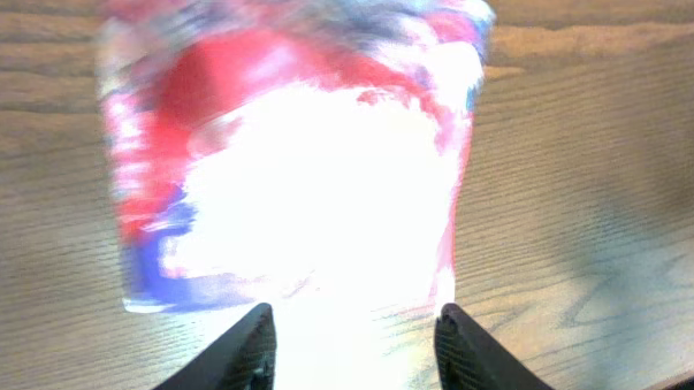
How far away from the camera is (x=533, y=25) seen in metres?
0.194

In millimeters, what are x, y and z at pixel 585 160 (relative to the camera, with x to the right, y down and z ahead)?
(159, -23, 244)

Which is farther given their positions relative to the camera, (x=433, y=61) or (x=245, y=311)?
(x=245, y=311)

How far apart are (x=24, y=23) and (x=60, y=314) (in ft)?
0.442

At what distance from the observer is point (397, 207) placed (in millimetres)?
216

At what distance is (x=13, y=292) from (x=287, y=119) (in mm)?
152

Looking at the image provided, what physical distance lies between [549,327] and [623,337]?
10.8cm

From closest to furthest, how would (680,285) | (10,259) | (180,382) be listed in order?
(180,382) → (10,259) → (680,285)

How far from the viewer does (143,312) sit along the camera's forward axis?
0.659ft

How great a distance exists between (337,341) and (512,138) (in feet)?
0.558

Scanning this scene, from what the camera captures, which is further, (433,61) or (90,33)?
(433,61)

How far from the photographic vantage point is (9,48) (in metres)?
0.140

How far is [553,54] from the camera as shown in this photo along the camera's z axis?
0.204m

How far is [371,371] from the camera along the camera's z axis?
0.271 metres

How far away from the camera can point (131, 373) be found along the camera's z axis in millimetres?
215

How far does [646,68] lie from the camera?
0.744 ft

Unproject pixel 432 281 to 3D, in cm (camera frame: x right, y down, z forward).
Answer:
(5.7, 5.8, 24.9)

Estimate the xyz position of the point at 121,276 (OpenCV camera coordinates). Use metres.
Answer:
(-0.113, 0.041, 0.189)

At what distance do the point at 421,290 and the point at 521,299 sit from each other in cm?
9.3

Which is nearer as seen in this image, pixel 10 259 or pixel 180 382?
pixel 180 382

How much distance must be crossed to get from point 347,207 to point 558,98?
142 mm

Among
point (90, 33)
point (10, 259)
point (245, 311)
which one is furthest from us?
point (245, 311)

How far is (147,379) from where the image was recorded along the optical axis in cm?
22.0
